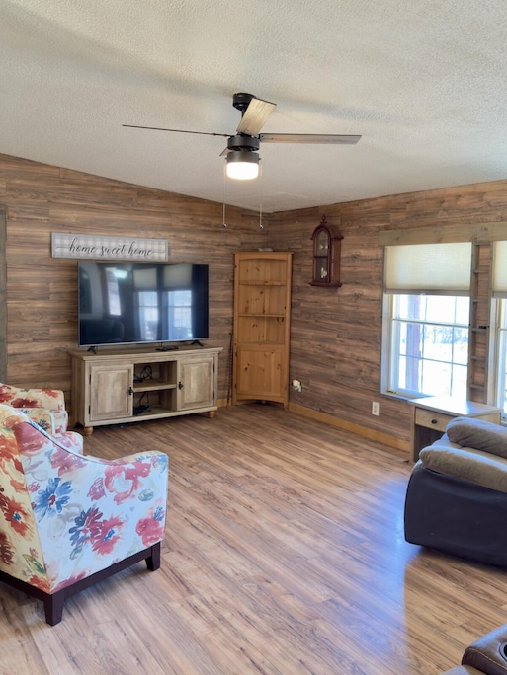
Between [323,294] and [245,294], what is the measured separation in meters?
1.10

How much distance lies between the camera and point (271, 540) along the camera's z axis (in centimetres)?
328

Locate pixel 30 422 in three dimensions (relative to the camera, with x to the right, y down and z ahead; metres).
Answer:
(-0.90, 0.34, 2.15)

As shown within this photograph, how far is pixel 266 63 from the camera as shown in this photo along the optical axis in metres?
2.45

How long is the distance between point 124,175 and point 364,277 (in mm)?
2607

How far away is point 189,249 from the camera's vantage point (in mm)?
6064

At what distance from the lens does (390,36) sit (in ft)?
6.82

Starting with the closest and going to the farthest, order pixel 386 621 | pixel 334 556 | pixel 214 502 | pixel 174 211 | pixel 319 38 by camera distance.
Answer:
pixel 319 38, pixel 386 621, pixel 334 556, pixel 214 502, pixel 174 211

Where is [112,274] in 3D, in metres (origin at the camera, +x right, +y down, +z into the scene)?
(-1.42, -0.63, 5.31)

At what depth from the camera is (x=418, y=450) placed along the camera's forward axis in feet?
14.4

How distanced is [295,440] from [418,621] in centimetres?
274

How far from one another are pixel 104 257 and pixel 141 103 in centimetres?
257

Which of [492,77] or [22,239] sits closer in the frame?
[492,77]

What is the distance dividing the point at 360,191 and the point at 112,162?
91.1 inches

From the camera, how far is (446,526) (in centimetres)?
306

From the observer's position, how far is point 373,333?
525cm

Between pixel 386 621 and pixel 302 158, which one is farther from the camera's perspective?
pixel 302 158

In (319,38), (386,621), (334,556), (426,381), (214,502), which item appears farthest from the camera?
(426,381)

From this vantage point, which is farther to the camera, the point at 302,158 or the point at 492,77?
the point at 302,158

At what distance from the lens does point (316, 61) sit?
2.38m

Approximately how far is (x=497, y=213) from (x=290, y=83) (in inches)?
89.7

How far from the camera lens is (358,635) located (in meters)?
2.45

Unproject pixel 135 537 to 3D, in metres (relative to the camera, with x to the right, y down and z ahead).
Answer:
(-0.59, 0.99, 2.71)
